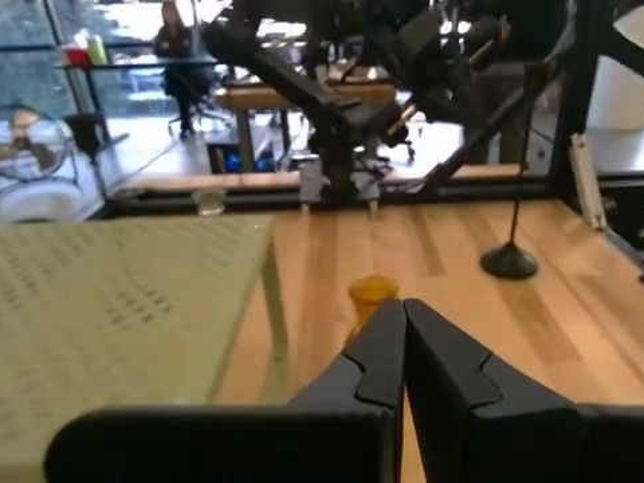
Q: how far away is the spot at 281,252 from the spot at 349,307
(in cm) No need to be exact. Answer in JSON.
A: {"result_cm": 16}
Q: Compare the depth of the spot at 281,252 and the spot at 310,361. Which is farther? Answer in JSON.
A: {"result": "spot at 281,252"}
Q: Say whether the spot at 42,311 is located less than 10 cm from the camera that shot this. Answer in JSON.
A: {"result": false}
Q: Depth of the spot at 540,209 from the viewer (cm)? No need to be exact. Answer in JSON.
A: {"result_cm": 67}
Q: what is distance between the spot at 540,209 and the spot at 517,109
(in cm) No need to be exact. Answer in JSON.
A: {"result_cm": 16}
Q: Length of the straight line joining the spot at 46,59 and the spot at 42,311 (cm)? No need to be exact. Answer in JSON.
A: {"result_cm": 478}
